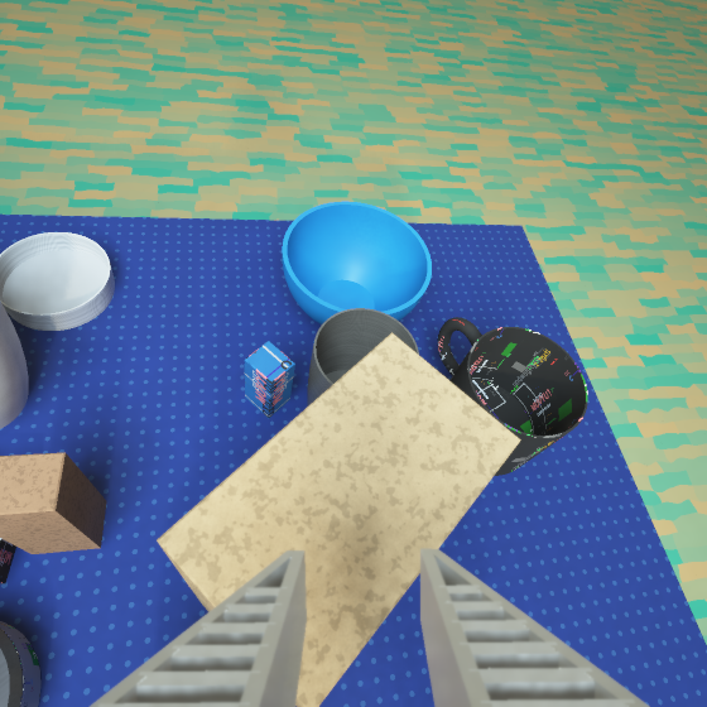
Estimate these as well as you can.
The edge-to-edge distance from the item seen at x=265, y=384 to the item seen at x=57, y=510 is 11 cm.
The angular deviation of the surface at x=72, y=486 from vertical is 0 deg.
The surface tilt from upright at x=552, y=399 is 1 deg.
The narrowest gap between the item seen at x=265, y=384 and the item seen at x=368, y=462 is 6 cm.
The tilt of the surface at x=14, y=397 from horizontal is 77 deg.
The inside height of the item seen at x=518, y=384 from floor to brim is 7 cm.
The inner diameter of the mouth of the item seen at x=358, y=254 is 11 cm.
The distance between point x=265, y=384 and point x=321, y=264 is 15 cm.
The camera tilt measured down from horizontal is 57 deg.
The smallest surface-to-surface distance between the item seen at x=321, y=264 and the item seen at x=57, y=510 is 18 cm.
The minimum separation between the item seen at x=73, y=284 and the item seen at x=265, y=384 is 13 cm.
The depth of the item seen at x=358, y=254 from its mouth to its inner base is 6 cm.
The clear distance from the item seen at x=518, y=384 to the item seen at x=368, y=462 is 7 cm.
